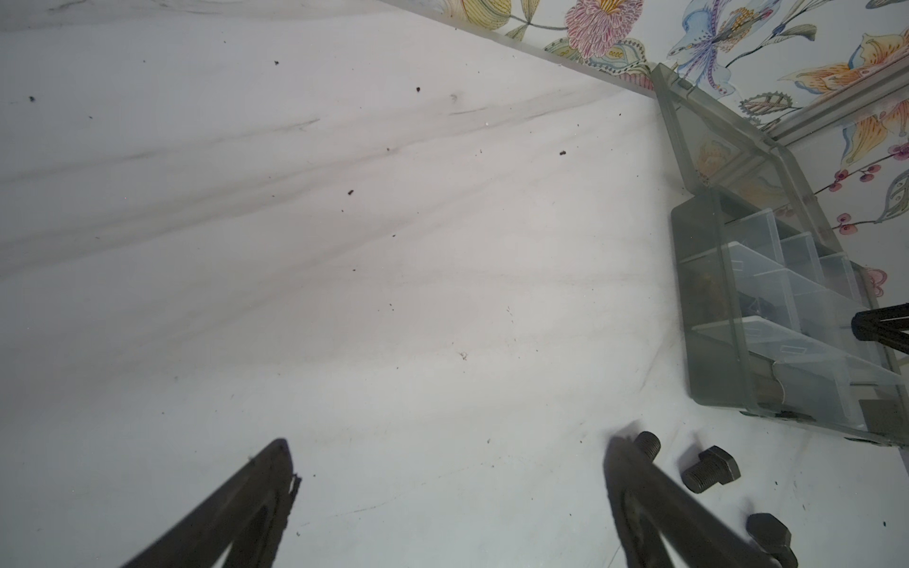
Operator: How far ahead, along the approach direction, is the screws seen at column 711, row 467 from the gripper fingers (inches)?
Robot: The screws seen at column 711, row 467: 3.8 in.
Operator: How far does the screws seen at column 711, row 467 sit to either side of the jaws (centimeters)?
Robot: Approximately 20.5 cm right.
